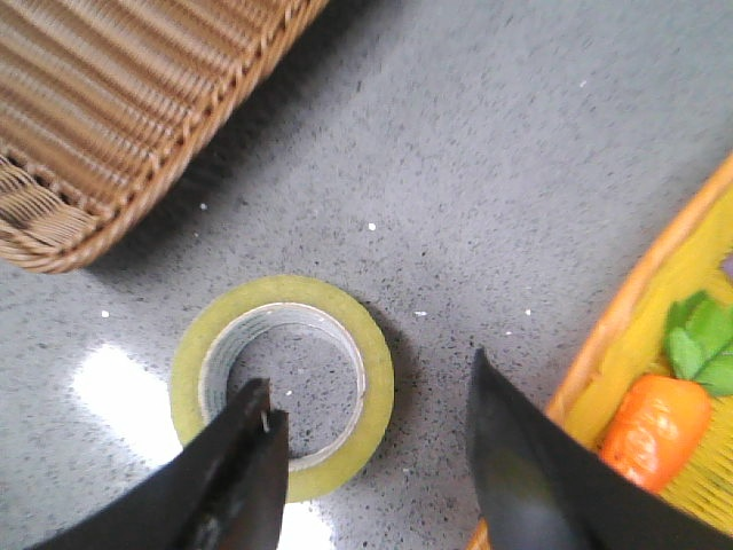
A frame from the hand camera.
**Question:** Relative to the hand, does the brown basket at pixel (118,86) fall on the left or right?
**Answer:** left

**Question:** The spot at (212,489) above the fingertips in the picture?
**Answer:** No.

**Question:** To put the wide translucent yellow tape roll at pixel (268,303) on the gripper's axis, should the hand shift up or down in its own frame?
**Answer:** down

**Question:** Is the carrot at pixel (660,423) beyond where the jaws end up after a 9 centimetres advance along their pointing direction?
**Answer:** Yes.

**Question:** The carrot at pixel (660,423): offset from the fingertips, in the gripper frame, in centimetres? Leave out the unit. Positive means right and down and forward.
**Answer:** +14.3, +10.3, +13.9

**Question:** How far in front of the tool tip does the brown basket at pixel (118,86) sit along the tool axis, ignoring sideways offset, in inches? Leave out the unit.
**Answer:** 10.6

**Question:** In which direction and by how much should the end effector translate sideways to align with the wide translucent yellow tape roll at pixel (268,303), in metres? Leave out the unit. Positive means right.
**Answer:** -0.053

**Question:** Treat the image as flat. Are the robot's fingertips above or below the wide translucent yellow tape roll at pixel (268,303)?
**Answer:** Below.

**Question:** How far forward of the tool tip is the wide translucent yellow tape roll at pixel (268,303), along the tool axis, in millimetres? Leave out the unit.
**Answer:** 165

